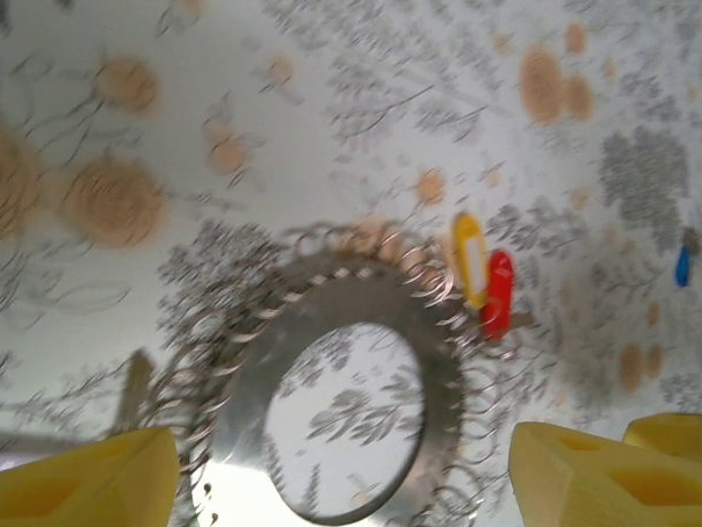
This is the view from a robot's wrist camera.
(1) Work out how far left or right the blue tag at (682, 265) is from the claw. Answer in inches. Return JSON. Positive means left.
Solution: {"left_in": -11.9}
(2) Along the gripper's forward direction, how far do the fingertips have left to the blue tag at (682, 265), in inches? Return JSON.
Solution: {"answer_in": 11.4}
